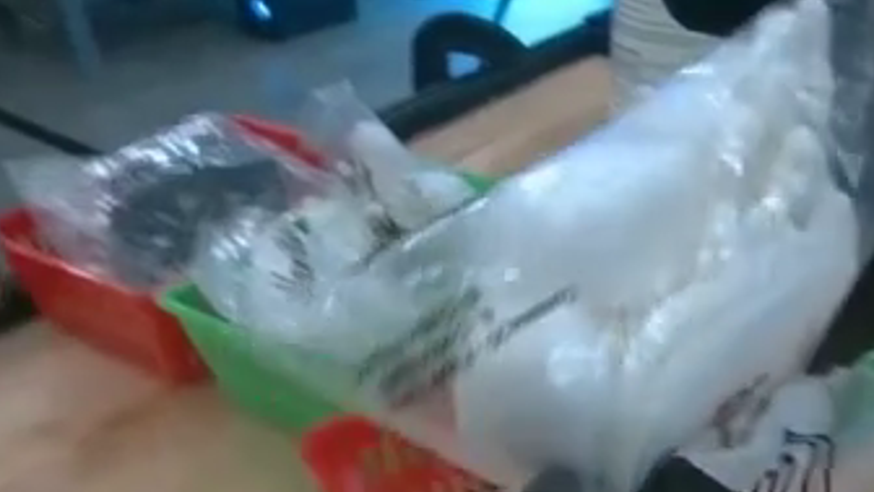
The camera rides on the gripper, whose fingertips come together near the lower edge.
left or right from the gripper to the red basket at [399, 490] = left
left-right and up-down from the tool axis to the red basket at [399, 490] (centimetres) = left by 6.0, down by 8.4
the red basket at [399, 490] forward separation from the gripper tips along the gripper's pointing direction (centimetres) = 14.5
